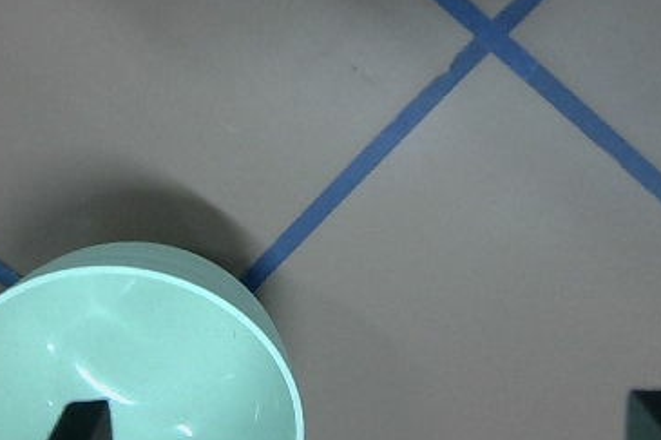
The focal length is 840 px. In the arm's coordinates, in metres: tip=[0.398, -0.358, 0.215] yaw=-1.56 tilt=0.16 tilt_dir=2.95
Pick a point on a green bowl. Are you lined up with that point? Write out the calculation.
Green bowl: pixel (142, 326)
Going straight down, the gripper lands at: (345, 113)
Offset right in the image ≈ -0.094 m
Offset up in the image ≈ -0.097 m
Image right, in the arm's axes = (cos(yaw), sin(yaw)) = (cos(-1.56), sin(-1.56)) = (0.011, -1.000)
Image up, in the arm's axes = (-sin(yaw), cos(yaw)) = (1.000, 0.011)
Move = offset right * image right + offset up * image up = -0.094 * (0.011, -1.000) + (-0.097) * (1.000, 0.011) = (-0.098, 0.093) m
Goal = tip + move = (0.398, -0.358) + (-0.098, 0.093) = (0.300, -0.265) m
Distance to move = sqrt((-0.098)^2 + 0.093^2) = 0.135 m
Lined up (within 0.02 m)? 0.135 >= 0.02, so no
